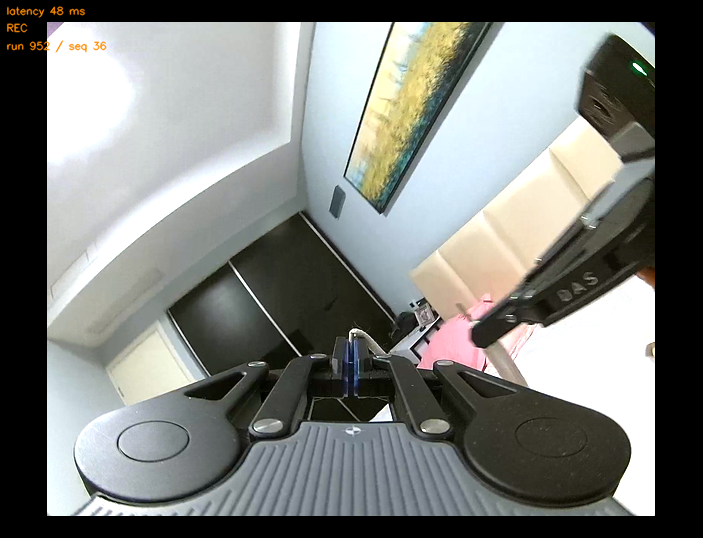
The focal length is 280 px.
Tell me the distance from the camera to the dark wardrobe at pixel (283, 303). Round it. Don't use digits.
Two hundred sixty-four centimetres.
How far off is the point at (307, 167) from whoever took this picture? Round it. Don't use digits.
Two hundred thirty-eight centimetres.
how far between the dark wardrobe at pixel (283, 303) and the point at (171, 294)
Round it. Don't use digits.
One hundred seventeen centimetres.
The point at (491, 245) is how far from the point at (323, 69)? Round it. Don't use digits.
One hundred forty-one centimetres.
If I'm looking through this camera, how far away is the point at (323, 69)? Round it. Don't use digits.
One hundred forty-one centimetres.
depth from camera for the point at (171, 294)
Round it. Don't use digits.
Two hundred forty-four centimetres.
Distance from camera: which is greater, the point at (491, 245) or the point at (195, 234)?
The point at (195, 234).
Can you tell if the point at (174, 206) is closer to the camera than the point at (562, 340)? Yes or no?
No.
